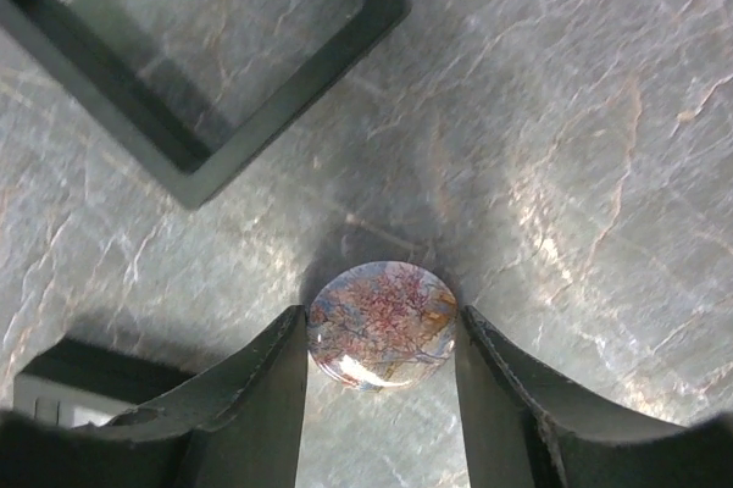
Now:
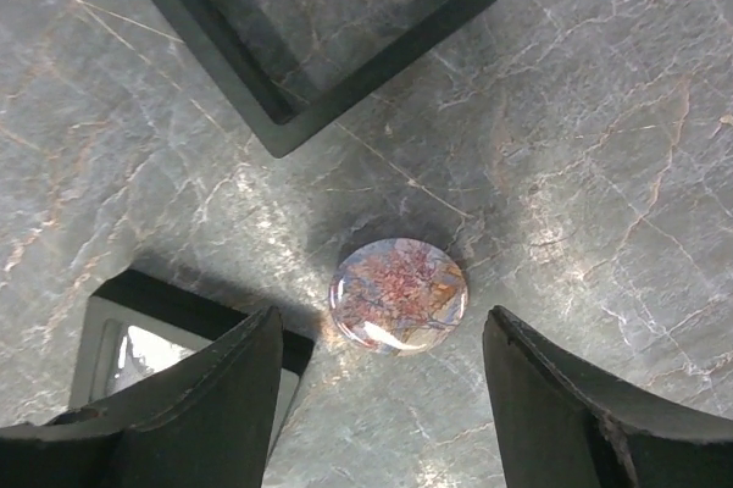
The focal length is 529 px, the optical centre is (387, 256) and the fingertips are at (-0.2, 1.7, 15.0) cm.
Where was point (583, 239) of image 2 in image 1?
[545, 261]
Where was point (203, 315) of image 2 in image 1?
[147, 382]
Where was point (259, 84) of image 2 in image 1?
[163, 132]
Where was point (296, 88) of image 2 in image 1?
[212, 130]
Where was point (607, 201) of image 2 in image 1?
[566, 217]
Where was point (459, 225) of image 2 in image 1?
[407, 258]
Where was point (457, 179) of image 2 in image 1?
[399, 210]
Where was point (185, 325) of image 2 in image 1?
[128, 396]
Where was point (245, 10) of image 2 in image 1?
[146, 54]
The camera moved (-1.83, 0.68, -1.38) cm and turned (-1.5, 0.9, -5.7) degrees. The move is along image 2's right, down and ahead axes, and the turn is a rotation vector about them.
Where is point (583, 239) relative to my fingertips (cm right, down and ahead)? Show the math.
In image 1: (545, 261)
Lens distortion: small
Corrected for the turn = (545, 261) rotated by (1.5, -0.9, 5.7) degrees = (535, 262)
Parallax in x = 535 − 583 = -48 px
Pixels from centre = 535 − 387 = 148 px
Depth = (focal length × move right − pixels from centre × move ahead) / parallax = (529 × (-1.83) − 148 × (-1.38)) / (-48) = (-968.07 − (-204.24)) / (-48) = -763.83 / (-48) = 15.9 cm
Right of the camera = (x − centre x) × depth / focal length = (583 − 387) × 15.9 / 529 = 5.9 cm
Down from the camera = (y − centre y) × depth / focal length = (239 − 256) × 15.9 / 529 = -0.5 cm
From the fingertips = (right, down, depth) − fingertips = (5.9, -0.5, 15.9) − (-0.2, 1.7, 15.0) = (6.1, -2.2, 0.9) cm
Between the fingers? no
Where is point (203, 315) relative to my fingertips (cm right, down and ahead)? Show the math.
In image 1: (147, 382)
Lens distortion: small
Corrected for the turn = (147, 382) rotated by (1.5, -0.9, 5.7) degrees = (128, 343)
Parallax in x = 128 − 203 = -75 px
Pixels from centre = 128 − 387 = -259 px
Depth = (focal length × move right − pixels from centre × move ahead) / parallax = (529 × (-1.83) − (-259) × (-1.38)) / (-75) = (-968.07 − 357.42) / (-75) = -1325.49 / (-75) = 17.7 cm
Right of the camera = (x − centre x) × depth / focal length = (203 − 387) × 17.7 / 529 = -6.2 cm
Down from the camera = (y − centre y) × depth / focal length = (315 − 256) × 17.7 / 529 = 2.0 cm
From the fingertips = (right, down, depth) − fingertips = (-6.2, 2.0, 17.7) − (-0.2, 1.7, 15.0) = (-6.0, 0.3, 2.7) cm
Between the fingers? no
